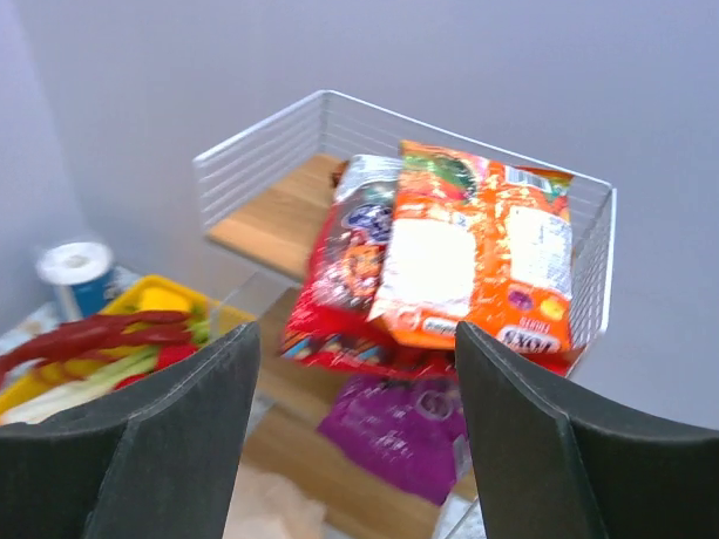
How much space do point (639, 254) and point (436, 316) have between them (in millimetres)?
394

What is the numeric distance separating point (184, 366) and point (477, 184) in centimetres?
27.0

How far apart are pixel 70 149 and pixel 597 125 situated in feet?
2.679

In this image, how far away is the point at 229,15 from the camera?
553 millimetres

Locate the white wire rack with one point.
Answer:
[257,163]

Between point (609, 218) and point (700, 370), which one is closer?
point (609, 218)

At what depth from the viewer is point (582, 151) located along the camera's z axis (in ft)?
1.624

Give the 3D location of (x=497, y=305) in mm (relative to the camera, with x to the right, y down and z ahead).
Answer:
(85, 22, 282)

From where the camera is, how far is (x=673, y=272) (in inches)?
21.13

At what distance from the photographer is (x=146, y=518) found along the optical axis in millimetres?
73

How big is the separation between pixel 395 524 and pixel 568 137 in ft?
1.730

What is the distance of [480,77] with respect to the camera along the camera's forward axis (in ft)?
1.605

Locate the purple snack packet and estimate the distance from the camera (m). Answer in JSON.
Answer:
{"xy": [395, 427], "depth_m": 0.391}

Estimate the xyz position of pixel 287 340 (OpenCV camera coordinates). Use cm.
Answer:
(-4.2, 4.1, 26.9)

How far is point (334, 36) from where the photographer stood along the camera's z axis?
0.521 meters

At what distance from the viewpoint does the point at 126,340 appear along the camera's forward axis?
0.683 metres

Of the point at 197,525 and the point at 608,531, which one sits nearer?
the point at 608,531

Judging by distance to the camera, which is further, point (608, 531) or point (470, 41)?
point (470, 41)

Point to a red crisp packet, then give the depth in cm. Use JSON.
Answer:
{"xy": [338, 281], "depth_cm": 28.8}

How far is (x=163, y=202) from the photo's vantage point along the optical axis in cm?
78.8
